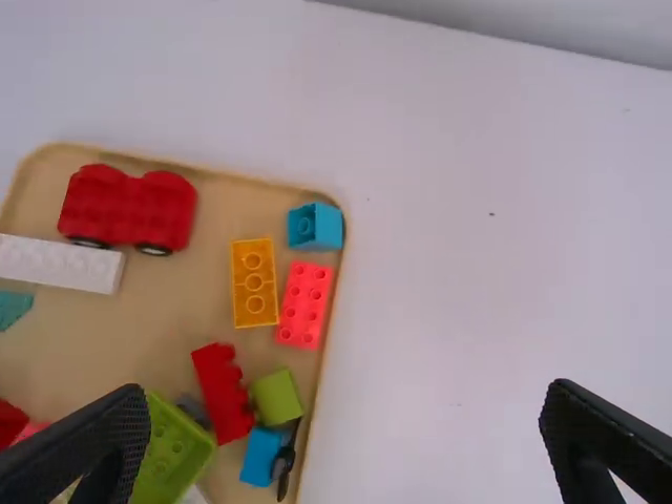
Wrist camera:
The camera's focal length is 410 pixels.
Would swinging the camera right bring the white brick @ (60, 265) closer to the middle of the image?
No.
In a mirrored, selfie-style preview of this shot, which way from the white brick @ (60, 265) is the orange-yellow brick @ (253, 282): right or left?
Left.
